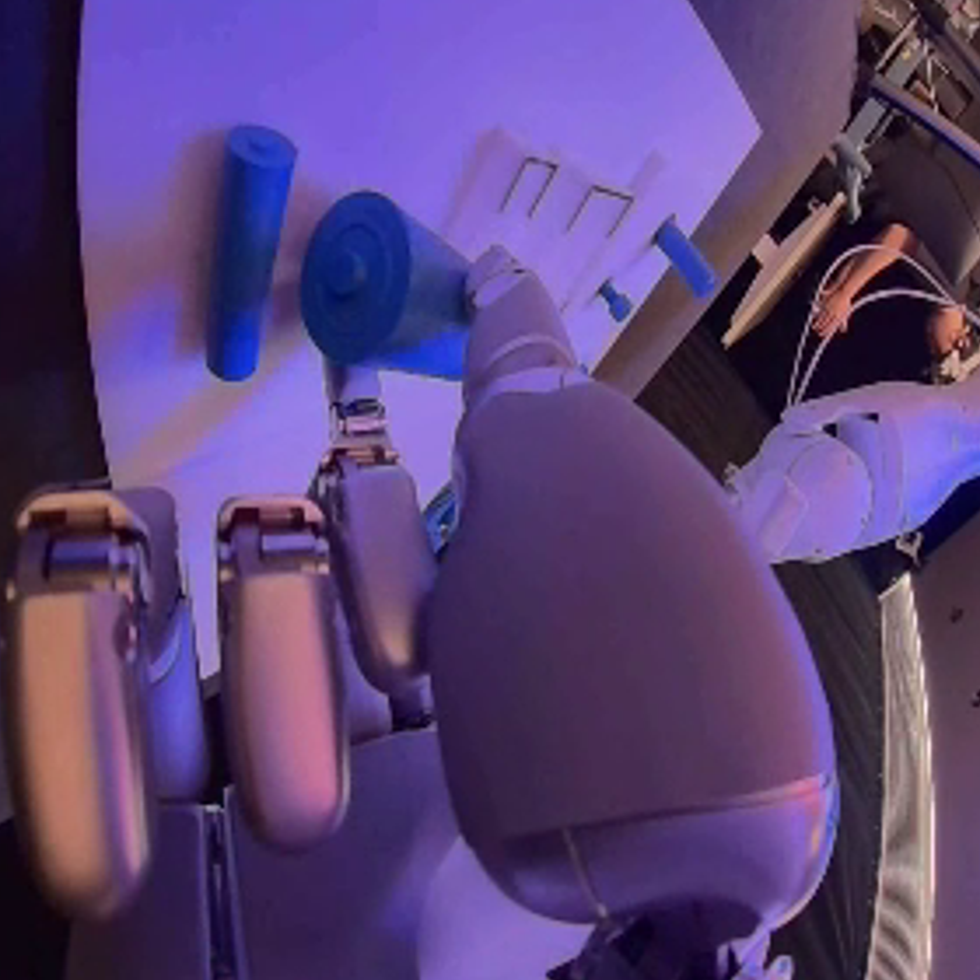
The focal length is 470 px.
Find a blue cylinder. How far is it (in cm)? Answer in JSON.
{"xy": [257, 173], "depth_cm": 7.8}
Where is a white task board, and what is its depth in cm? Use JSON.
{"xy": [351, 22], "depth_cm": 8.2}
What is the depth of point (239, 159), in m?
0.076
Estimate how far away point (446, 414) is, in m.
0.253
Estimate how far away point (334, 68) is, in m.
0.087
